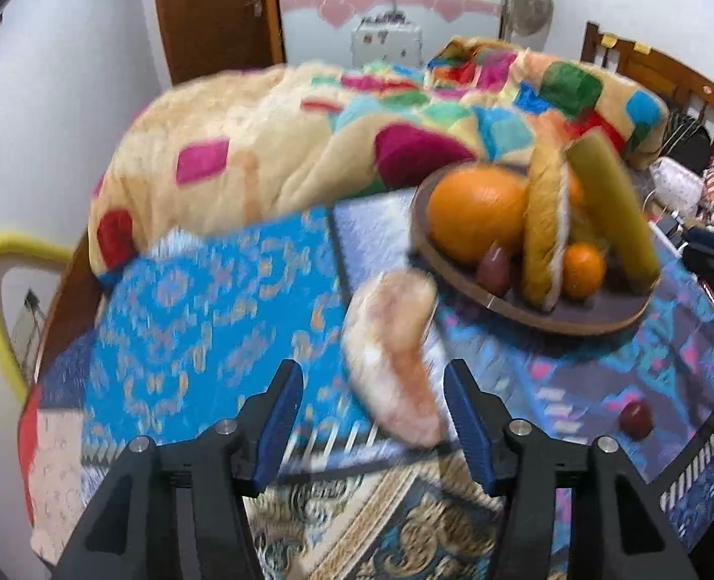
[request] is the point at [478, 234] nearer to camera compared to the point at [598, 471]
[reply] no
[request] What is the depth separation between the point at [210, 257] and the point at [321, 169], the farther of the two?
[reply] 6.3 inches
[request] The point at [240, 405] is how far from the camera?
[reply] 5.9 inches
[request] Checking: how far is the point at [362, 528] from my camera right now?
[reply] 4.2 inches
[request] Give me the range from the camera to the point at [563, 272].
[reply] 6.1 inches
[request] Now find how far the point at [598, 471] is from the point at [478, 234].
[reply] 5.3 inches
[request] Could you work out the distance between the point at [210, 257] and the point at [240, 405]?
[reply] 5.0 inches
